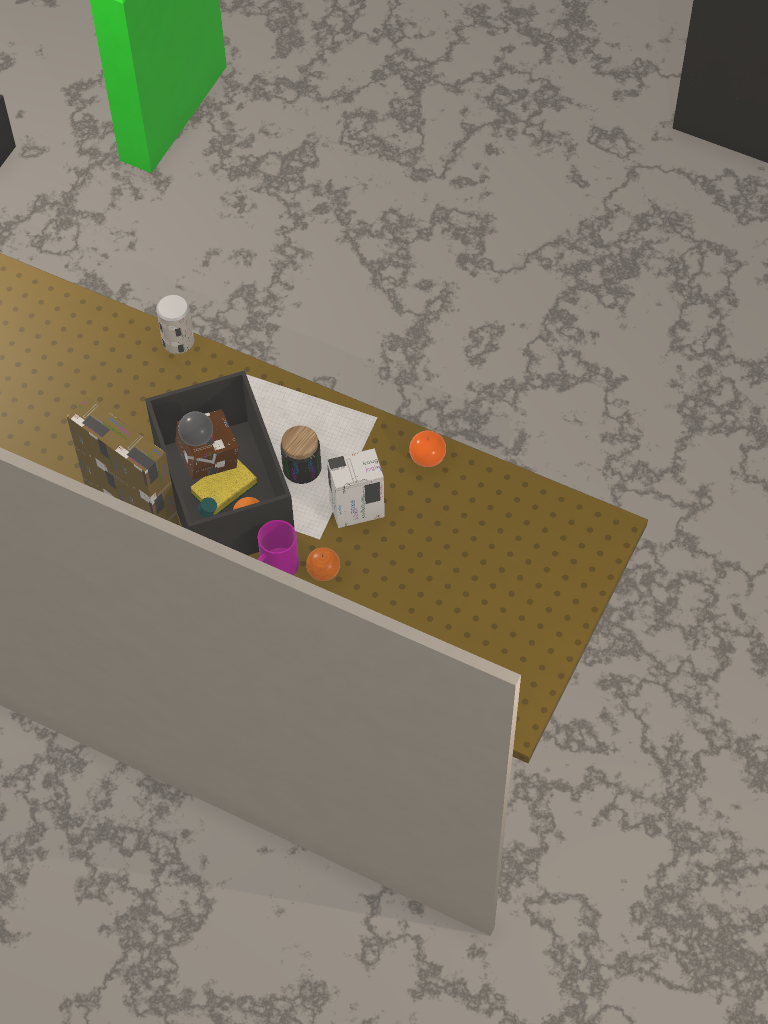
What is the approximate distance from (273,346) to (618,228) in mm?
919

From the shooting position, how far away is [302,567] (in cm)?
398.4

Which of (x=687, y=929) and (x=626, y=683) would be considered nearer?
(x=687, y=929)

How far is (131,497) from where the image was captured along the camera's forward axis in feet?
12.812

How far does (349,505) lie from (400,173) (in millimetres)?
1543

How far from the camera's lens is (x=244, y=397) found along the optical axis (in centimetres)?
407.3

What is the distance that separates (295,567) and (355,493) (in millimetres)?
185

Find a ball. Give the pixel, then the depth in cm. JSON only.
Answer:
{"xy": [195, 428], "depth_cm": 393.5}

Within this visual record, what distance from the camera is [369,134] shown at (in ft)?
17.431

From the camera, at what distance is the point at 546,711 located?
3825 mm

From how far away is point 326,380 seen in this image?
4.933 metres

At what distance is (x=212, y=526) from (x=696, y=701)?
1.246 meters

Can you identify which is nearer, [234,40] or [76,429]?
[76,429]

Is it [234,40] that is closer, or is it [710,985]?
[710,985]

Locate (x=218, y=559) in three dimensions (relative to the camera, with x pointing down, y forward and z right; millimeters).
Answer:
(77, 3347, -268)

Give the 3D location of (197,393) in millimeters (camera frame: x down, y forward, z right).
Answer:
(-229, 4007, -361)

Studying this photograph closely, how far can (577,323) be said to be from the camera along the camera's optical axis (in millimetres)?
5008

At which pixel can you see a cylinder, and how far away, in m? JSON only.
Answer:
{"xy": [207, 507], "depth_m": 3.984}

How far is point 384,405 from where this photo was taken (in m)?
4.895
